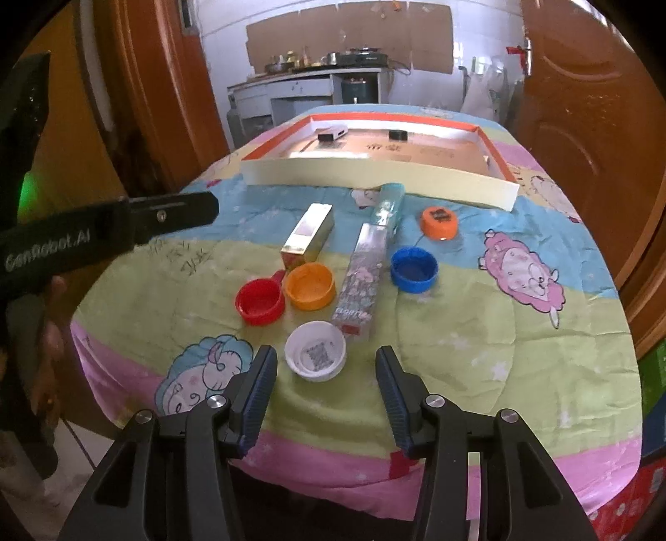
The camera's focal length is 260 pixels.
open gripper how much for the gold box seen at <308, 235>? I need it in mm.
The span of the gold box seen at <308, 235> from edge to edge is 25 mm.
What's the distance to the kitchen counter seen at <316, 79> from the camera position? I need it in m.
The depth of the kitchen counter seen at <316, 79> is 1.332 m.
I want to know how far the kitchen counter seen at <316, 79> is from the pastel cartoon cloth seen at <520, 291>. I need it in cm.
The 3D distance between the kitchen counter seen at <316, 79> and the pastel cartoon cloth seen at <520, 291> comes to 184.7 cm.
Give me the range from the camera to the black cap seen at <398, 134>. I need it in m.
The camera is separated from the black cap seen at <398, 134> by 0.327 m.
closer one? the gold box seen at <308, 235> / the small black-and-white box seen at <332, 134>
Depth-wise, of the gold box seen at <308, 235> and the small black-and-white box seen at <332, 134>, the nearer is the gold box.
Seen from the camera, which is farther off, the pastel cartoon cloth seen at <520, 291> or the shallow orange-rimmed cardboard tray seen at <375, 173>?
Of the pair the pastel cartoon cloth seen at <520, 291> and the shallow orange-rimmed cardboard tray seen at <375, 173>, the one farther out is the shallow orange-rimmed cardboard tray.
